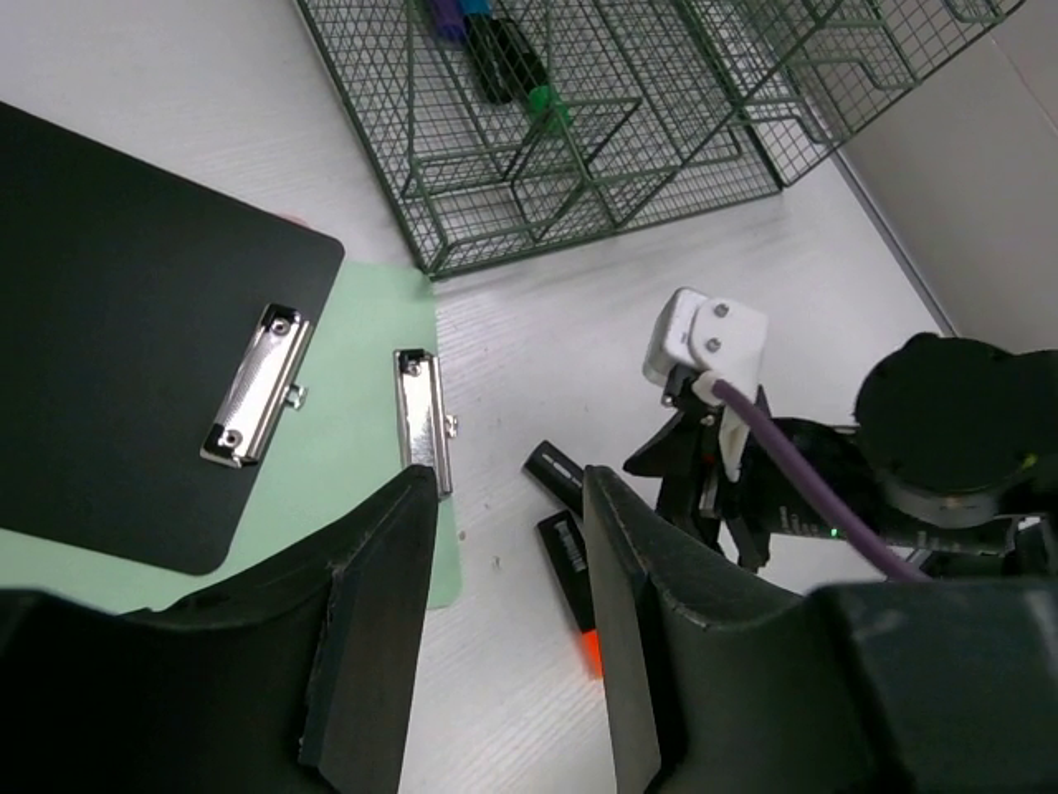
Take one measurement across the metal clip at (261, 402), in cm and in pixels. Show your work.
True size: about 9.8 cm
Endpoints: (232, 467), (301, 315)
Size in pixels = sqrt((301 - 232)^2 + (467 - 315)^2) = 167 px
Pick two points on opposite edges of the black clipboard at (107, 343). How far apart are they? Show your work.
True size: about 21.8 cm
Endpoints: (32, 535), (173, 175)
Size in pixels = sqrt((173 - 32)^2 + (535 - 175)^2) = 387 px
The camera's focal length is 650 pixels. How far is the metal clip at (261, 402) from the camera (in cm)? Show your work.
Distance = focal length * true size / size in pixels = 650 * 9.8 / 167 = 38.1 cm
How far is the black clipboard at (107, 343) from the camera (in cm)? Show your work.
Distance = focal length * true size / size in pixels = 650 * 21.8 / 387 = 36.6 cm
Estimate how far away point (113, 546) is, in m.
0.316
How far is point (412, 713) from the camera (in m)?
0.349
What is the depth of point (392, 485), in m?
0.127
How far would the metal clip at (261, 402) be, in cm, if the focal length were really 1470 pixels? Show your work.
Distance = focal length * true size / size in pixels = 1470 * 9.8 / 167 = 86.3 cm
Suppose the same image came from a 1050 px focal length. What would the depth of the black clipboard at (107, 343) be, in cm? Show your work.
Distance = focal length * true size / size in pixels = 1050 * 21.8 / 387 = 59.1 cm
